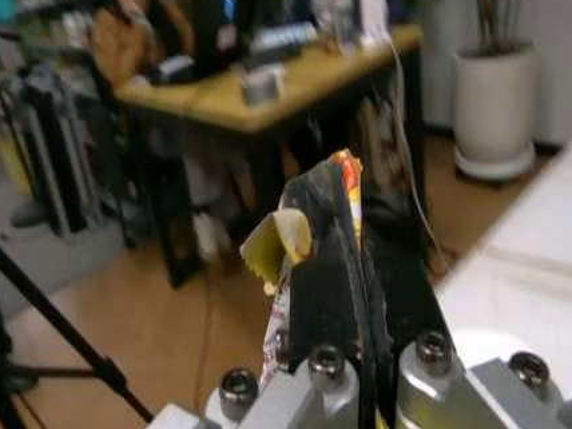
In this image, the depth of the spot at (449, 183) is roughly 2.30 m.
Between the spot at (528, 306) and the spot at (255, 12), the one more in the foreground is the spot at (528, 306).
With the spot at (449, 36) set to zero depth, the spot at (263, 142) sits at -1.41 m.
